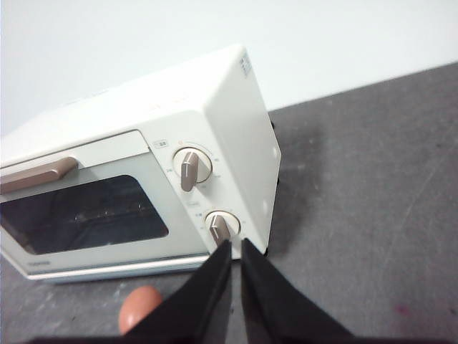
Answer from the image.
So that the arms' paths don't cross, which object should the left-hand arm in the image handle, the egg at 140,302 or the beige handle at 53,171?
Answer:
the beige handle
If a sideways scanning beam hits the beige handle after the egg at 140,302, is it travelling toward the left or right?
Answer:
left
